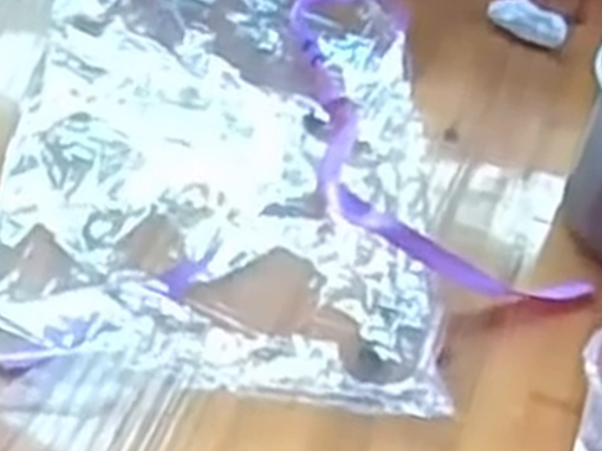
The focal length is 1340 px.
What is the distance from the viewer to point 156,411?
1.512 feet

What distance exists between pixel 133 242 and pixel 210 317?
45mm

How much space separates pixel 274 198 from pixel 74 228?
0.272 ft

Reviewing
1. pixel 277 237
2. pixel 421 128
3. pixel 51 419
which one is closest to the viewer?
pixel 51 419

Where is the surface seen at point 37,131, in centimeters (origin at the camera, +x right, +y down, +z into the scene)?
(-10.9, -3.9, 55.1)

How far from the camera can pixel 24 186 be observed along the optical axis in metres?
0.524

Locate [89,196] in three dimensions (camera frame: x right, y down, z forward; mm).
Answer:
(-83, -11, 525)

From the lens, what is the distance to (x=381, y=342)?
0.499 metres

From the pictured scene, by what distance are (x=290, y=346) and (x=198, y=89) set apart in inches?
6.00

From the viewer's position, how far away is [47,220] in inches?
20.13

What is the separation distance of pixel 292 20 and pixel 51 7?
117 mm

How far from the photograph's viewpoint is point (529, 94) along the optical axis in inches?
25.26

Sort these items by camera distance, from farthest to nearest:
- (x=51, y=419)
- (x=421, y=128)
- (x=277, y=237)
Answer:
(x=421, y=128) > (x=277, y=237) > (x=51, y=419)

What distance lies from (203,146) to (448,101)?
0.132 m

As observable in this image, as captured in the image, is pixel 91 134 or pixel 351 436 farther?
pixel 91 134

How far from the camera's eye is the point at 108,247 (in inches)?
20.03

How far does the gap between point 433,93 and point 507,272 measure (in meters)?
0.121

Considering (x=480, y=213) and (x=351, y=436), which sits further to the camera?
(x=480, y=213)

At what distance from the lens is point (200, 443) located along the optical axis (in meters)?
0.455

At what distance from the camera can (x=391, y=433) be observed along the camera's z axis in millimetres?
471

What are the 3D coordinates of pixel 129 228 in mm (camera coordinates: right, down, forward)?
(-66, 1, 517)

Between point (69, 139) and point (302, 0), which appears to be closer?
point (69, 139)

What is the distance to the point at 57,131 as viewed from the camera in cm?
55.1
